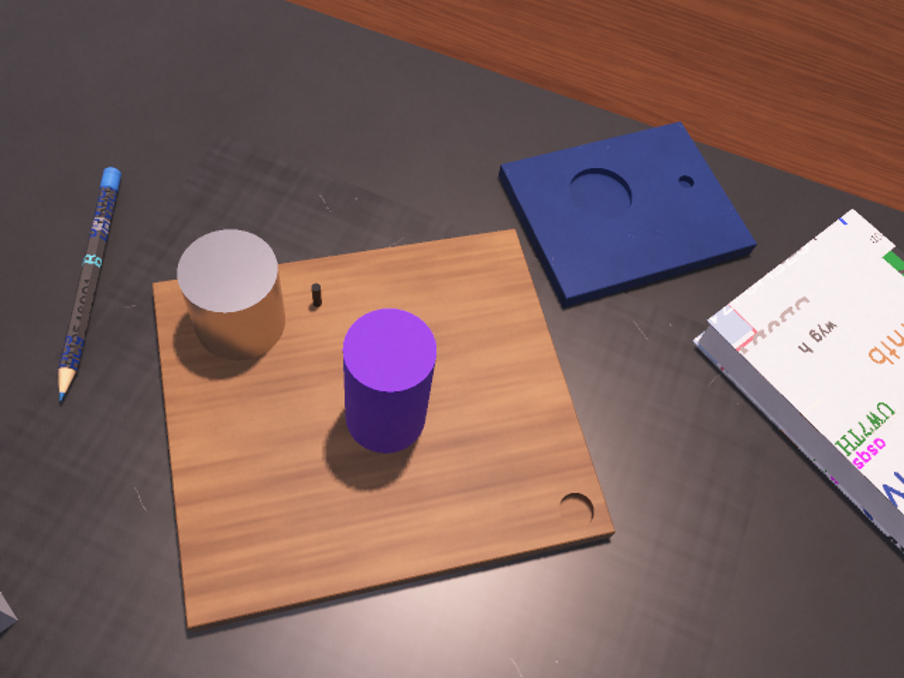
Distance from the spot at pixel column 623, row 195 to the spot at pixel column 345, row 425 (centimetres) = 20.3
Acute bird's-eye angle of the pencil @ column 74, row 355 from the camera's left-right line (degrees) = 90
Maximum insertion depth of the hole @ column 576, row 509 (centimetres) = 0.5
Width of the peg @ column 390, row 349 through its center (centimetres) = 3.7
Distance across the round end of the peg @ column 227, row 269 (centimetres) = 4.2
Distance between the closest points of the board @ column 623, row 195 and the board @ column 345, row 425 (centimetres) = 0.9
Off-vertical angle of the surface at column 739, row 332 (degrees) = 90
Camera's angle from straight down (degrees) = 29
